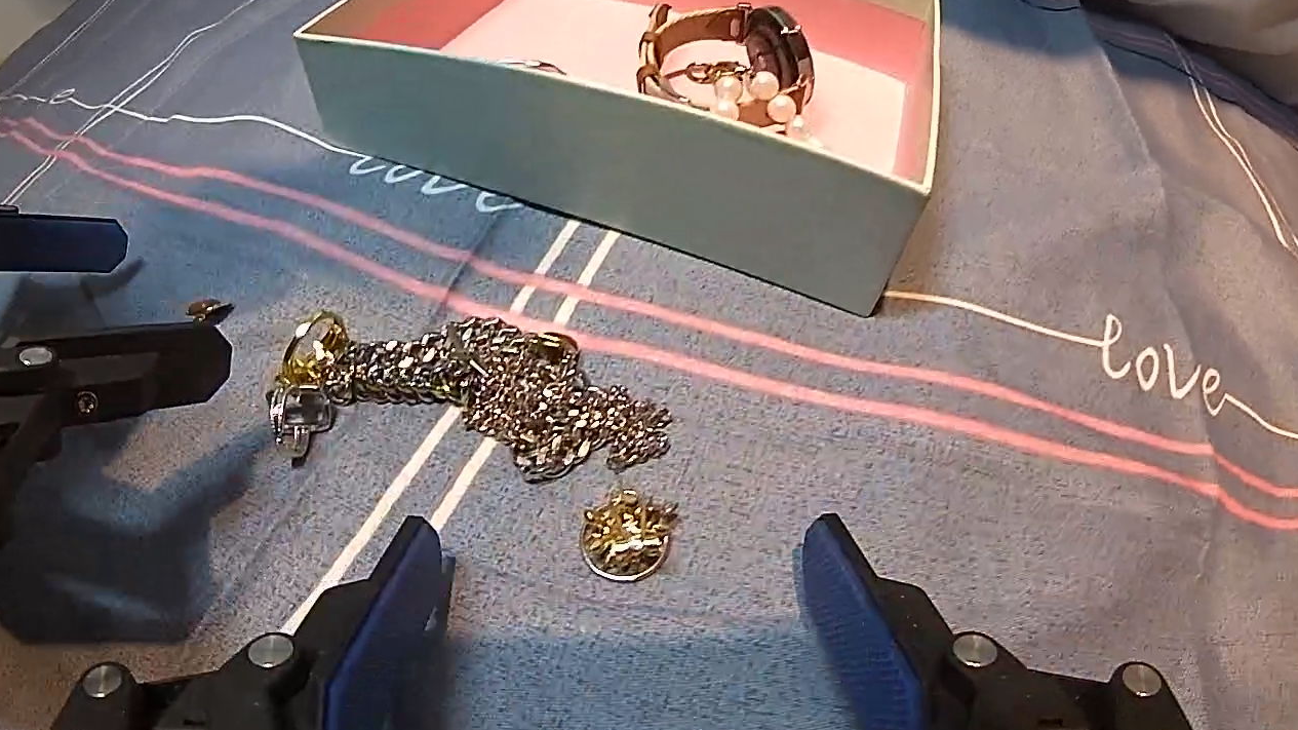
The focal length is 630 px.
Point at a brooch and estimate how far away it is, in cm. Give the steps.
Position in the image: (628, 534)
Edges: (583, 524), (668, 549)
Span in the image = sqrt((668 - 583)^2 + (549 - 524)^2) = 89 px
Physical span: about 1.9 cm
Distance from the camera = focal length * physical span / span in the image = 630 * 1.9 / 89 = 13.4 cm
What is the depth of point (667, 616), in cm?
12.1
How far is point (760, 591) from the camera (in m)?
0.123
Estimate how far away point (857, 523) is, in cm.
13.1
